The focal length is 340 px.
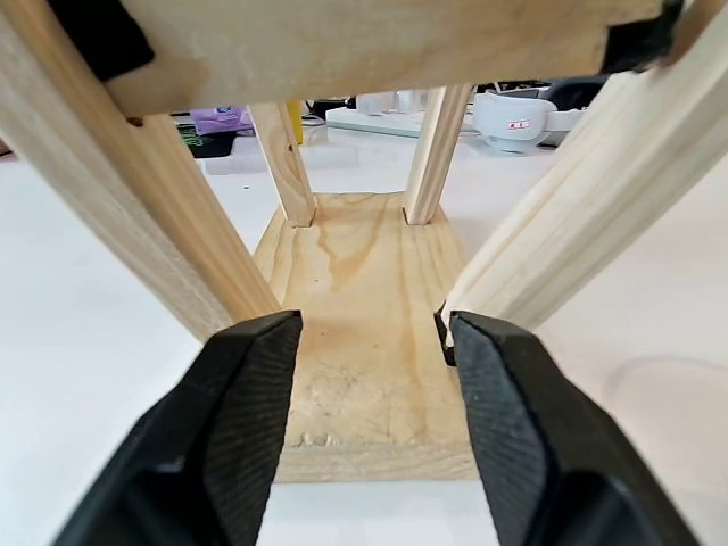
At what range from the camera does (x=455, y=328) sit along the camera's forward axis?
9.2 cm

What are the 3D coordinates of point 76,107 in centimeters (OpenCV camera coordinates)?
(-5.4, -3.5, 6.3)

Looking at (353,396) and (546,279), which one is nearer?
(546,279)

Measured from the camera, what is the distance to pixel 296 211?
9.93 inches

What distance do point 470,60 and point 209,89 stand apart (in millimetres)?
51

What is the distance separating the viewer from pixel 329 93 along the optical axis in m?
0.07

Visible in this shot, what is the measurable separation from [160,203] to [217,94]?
0.092 ft

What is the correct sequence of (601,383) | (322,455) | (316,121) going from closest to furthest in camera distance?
(322,455) → (601,383) → (316,121)

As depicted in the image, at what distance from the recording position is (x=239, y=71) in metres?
0.07

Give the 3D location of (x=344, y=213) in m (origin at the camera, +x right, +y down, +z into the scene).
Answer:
(-0.022, -0.068, 0.275)

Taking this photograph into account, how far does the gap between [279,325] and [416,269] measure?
0.14 metres

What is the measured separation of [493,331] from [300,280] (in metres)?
0.15

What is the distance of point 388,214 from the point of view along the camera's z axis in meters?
0.28

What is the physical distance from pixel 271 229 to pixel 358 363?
0.519 ft

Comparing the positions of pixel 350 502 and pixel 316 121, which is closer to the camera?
pixel 350 502

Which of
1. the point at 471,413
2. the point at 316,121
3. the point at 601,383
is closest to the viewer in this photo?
the point at 471,413

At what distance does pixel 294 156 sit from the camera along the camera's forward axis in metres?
0.23

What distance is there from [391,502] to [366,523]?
0.45 inches

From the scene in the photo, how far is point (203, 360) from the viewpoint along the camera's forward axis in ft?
0.21

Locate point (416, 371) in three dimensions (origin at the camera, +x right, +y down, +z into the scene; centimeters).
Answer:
(1.8, 2.9, 13.6)

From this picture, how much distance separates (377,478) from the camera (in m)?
0.13

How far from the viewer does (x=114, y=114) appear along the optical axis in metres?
0.07
